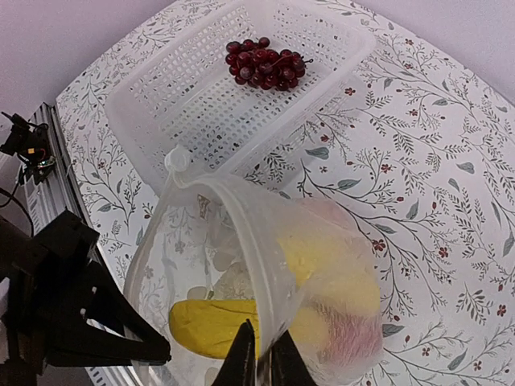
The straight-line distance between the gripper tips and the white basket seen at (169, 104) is 436 mm.
